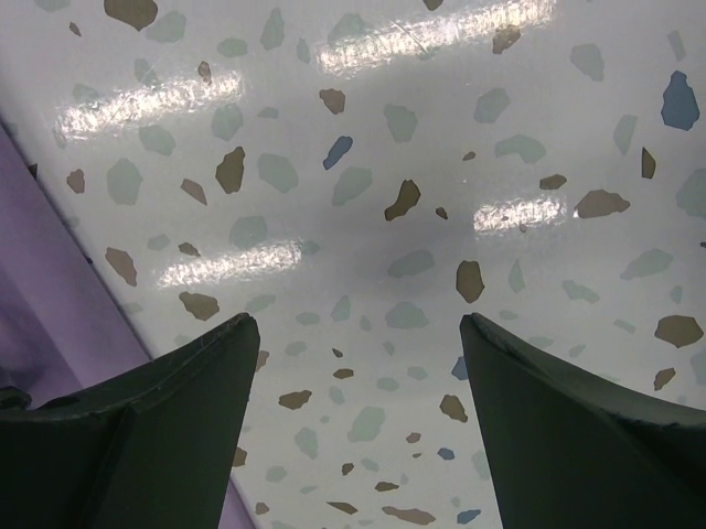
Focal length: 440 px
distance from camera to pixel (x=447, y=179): 17.8 centimetres.
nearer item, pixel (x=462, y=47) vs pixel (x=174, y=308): Pixel (x=462, y=47).
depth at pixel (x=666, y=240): 18.0 centimetres.
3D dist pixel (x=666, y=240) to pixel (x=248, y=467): 24.1 centimetres.
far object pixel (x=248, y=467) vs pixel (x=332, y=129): Pixel (x=248, y=467).
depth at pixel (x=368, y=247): 19.2 centimetres.
